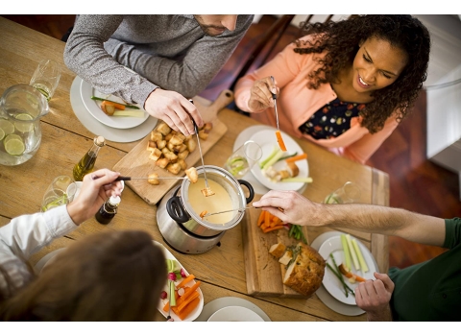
<question>How far off is the fondue pot at 190,222 from whoever took this picture in metres?</question>
<answer>1.46 m</answer>
<question>Estimate the camera's range to the vegetable platter at 181,288. Measure in metres.</question>
<answer>1.48 m</answer>
<question>Estimate the distance from the camera to the fondue fork at 201,156. Measure in metres.</question>
<answer>1.58 m</answer>
<question>what depth is the white plate at 100,126 at
Measure in metres.</question>
<answer>1.63 m</answer>
<question>Give me the range from the camera to the surface at 327,251. Measure in metres.</question>
<answer>1.72 m</answer>
<question>Say the depth of the surface at 206,140. Measure in metres.</question>
<answer>1.73 m</answer>
